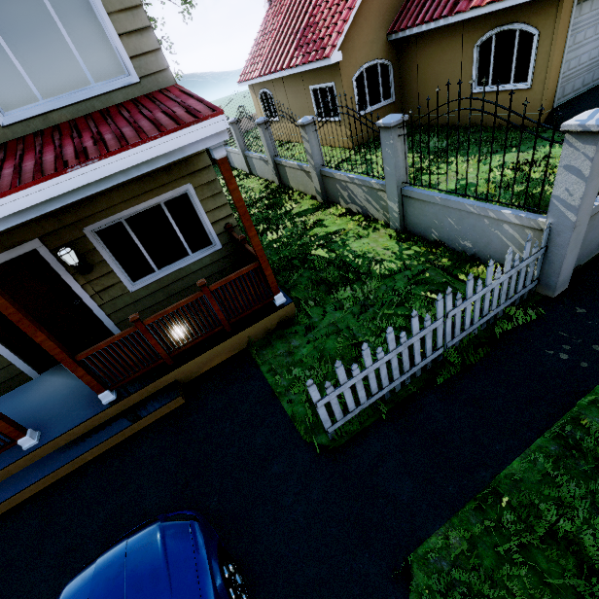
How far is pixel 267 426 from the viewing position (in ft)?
14.3

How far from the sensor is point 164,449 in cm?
450

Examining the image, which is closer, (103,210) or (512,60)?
(103,210)

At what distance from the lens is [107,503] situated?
162 inches

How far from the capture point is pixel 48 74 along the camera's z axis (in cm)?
449

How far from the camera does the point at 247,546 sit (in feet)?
11.0

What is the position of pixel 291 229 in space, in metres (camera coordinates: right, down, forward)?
(-0.24, -1.99, 8.96)

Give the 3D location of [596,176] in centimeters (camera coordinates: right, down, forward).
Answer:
(358, -148, 372)

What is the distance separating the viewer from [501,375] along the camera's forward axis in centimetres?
402

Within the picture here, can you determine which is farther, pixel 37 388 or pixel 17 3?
pixel 37 388

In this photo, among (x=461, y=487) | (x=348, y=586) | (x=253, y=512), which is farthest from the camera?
(x=253, y=512)

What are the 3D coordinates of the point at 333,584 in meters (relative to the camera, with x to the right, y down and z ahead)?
(0.32, 2.71, 2.90)

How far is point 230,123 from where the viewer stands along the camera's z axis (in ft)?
44.7

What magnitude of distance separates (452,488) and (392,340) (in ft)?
5.41

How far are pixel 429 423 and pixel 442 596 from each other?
1.60 metres

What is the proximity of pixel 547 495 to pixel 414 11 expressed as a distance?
1496 cm

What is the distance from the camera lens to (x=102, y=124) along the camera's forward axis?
4.33 m

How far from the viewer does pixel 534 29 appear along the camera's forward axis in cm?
869

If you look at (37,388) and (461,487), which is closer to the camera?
(461,487)

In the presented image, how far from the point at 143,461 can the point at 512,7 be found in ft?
46.6

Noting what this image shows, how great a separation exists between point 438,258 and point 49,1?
23.2 ft

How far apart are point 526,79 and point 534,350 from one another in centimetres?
981

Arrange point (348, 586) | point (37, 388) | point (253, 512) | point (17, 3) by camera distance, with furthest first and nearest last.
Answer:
point (37, 388), point (17, 3), point (253, 512), point (348, 586)
